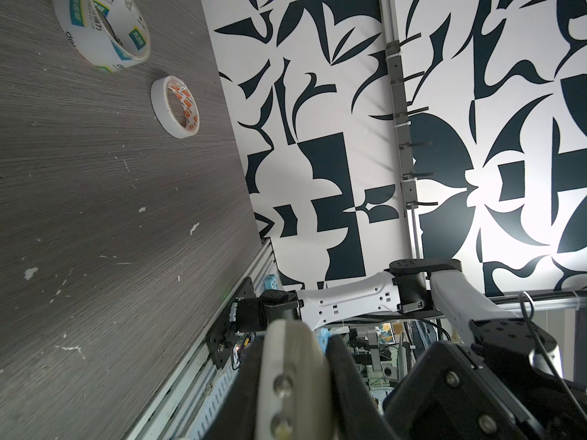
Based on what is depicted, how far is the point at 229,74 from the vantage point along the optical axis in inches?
27.05

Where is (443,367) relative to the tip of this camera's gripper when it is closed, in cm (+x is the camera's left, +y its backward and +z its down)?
(-8.8, -5.1, 3.3)

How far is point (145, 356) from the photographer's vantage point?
0.316 metres

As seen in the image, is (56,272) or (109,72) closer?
(56,272)

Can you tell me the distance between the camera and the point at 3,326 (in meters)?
0.199

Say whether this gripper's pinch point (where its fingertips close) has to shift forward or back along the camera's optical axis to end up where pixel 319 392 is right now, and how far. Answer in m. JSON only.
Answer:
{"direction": "back", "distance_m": 0.026}

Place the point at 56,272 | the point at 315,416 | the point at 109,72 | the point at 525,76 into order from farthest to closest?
the point at 525,76 > the point at 109,72 > the point at 56,272 > the point at 315,416

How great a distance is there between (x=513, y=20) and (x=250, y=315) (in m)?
0.854

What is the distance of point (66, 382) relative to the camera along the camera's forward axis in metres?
0.234

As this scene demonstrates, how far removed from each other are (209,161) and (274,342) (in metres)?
0.506

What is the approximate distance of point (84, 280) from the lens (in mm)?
259

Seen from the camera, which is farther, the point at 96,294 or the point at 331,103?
the point at 331,103

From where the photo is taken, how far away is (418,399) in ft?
0.426

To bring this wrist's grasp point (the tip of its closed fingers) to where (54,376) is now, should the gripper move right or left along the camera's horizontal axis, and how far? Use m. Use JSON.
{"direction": "left", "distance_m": 0.213}

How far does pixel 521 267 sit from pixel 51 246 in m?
0.990

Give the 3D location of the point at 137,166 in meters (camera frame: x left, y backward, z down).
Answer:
(0.218, -0.342, -0.071)

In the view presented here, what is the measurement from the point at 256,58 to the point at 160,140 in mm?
421

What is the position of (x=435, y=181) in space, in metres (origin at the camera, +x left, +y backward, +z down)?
(-0.391, -0.671, -0.100)

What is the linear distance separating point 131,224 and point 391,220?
25.39 inches

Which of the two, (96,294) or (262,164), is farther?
(262,164)

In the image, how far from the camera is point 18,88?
223mm

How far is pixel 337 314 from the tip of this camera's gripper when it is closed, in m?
0.401

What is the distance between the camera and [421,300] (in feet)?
1.510

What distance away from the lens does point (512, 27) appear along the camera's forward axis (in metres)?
0.554

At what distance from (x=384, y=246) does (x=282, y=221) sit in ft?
1.061

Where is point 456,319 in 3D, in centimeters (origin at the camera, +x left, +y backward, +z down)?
(-22.7, -34.5, 13.0)

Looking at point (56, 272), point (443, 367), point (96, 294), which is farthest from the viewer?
point (96, 294)
